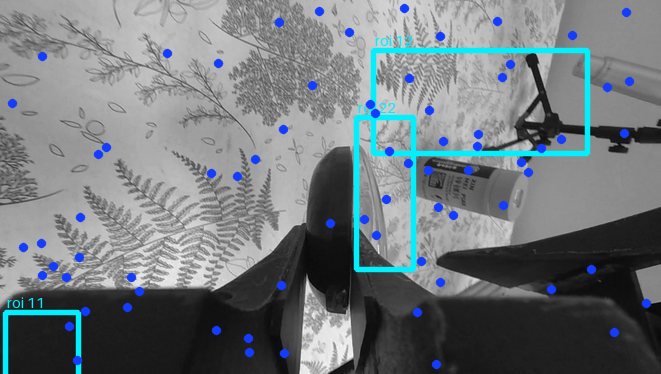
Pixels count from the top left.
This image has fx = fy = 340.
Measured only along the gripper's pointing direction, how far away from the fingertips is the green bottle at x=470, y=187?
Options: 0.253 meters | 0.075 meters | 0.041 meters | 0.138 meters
0.138 meters
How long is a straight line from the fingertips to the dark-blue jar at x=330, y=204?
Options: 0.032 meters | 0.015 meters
0.032 meters
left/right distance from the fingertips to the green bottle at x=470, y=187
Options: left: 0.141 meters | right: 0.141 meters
right: 0.141 meters
